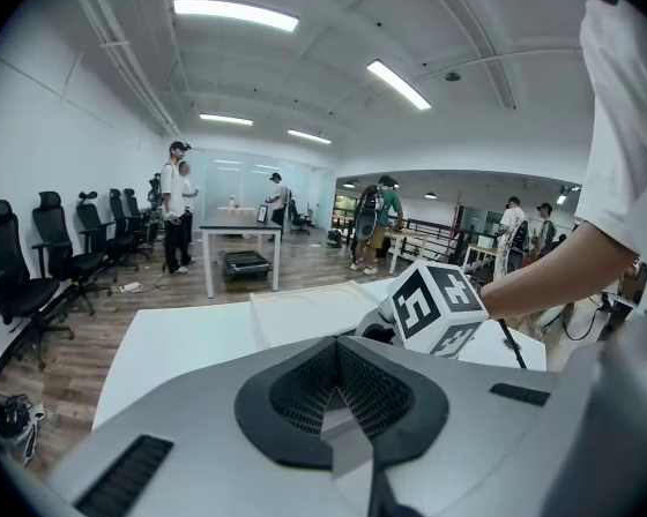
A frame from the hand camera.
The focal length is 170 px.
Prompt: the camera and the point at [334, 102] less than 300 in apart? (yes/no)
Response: Yes

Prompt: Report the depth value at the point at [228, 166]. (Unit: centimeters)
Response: 437.4 cm

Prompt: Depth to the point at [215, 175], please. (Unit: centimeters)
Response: 431.9 cm

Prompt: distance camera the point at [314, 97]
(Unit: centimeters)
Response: 327.8 cm

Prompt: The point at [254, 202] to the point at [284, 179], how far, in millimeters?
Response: 1186 mm

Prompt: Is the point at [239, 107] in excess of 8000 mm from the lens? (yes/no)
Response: No

